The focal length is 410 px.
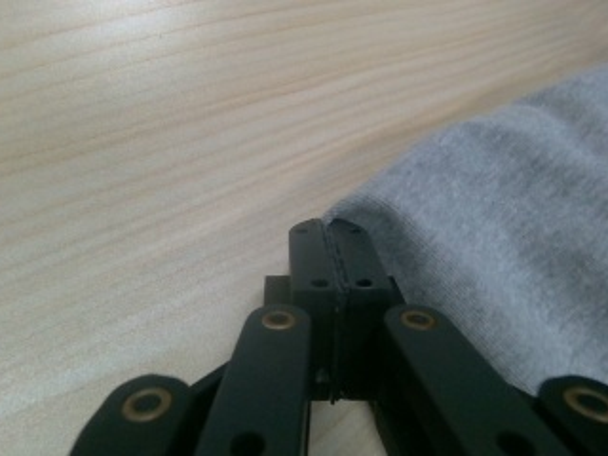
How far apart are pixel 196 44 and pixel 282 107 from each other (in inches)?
1.56

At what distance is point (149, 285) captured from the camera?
0.107 metres

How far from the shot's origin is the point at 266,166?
135 millimetres

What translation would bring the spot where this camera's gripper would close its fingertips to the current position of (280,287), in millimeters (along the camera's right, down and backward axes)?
(-10, 5, 25)

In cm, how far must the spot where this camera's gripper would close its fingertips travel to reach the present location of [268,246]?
1.7

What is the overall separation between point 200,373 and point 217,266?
29 mm

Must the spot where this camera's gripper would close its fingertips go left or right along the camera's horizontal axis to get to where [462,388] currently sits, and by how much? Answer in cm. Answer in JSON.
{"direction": "right", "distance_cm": 1.7}

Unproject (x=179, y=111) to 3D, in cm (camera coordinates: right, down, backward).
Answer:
(-4.1, -3.9, -13.4)

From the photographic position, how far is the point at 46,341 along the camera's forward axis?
0.308 feet

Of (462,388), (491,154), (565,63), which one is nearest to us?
(462,388)

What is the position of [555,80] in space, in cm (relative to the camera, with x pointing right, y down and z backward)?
(12.4, -7.3, -20.8)

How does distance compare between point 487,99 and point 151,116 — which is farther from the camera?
point 487,99

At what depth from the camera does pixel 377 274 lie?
0.272 ft

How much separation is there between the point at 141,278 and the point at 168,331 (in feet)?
0.052

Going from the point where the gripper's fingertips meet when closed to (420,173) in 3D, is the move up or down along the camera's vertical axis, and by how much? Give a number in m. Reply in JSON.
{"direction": "up", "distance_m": 0.024}

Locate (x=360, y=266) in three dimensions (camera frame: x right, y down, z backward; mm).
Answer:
(11, 8, -85)

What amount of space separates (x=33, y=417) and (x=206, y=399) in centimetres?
5.3

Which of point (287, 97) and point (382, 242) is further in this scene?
point (287, 97)

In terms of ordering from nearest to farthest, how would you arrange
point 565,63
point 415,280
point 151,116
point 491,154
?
point 415,280, point 151,116, point 491,154, point 565,63

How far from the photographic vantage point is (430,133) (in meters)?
0.164

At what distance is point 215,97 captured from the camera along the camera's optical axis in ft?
0.462

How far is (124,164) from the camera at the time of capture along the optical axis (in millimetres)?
120

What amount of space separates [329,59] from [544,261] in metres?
0.107

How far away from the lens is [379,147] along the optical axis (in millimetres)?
153

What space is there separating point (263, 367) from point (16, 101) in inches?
4.51

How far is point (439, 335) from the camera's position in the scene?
6.8 cm
